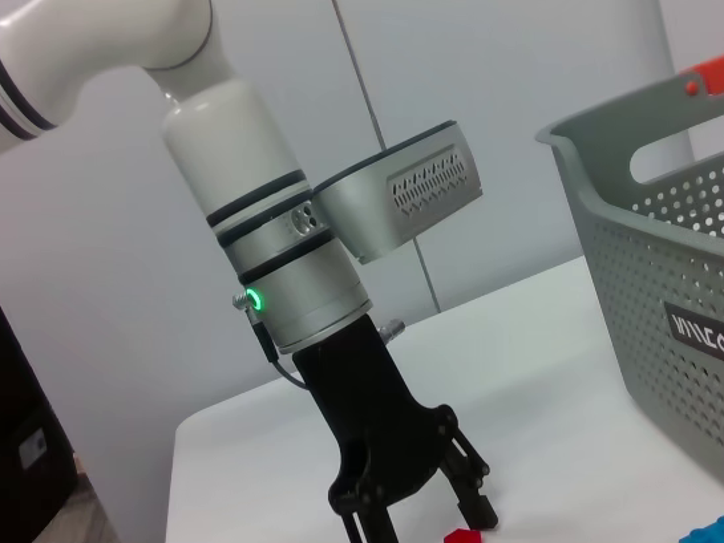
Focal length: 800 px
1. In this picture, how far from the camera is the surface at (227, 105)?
42cm.
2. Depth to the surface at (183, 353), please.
82cm.
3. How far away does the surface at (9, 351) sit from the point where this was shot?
93cm.
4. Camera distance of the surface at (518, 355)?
67cm.
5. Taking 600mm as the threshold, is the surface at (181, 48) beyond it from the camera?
No.
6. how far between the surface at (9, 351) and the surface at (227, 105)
62cm.
